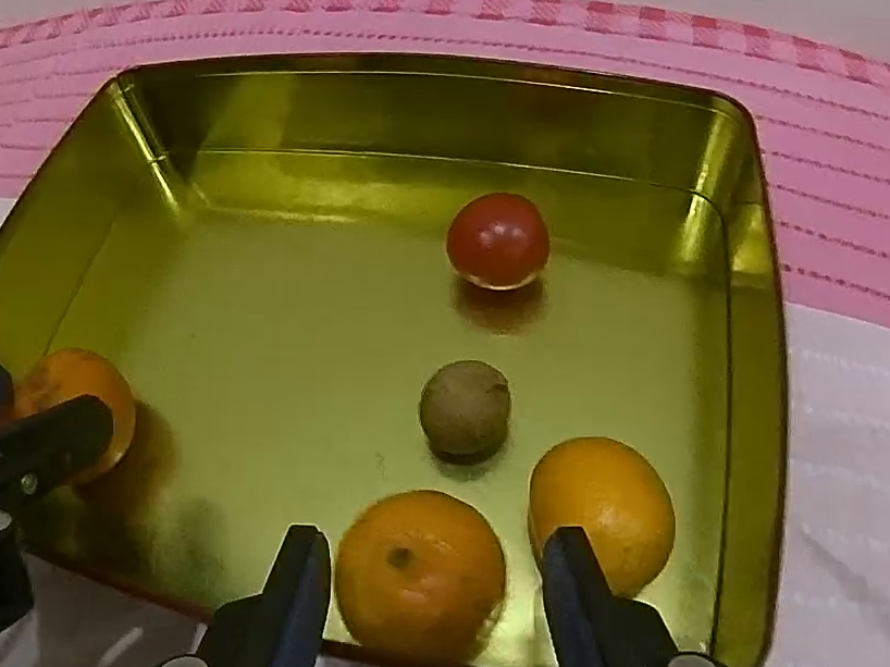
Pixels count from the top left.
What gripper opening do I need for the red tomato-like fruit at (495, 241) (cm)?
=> 3
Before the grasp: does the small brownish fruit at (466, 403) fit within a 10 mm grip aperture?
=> no
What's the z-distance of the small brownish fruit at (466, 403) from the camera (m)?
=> 0.17
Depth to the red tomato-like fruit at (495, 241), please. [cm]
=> 19
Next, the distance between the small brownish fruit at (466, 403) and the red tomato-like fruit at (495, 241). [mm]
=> 52
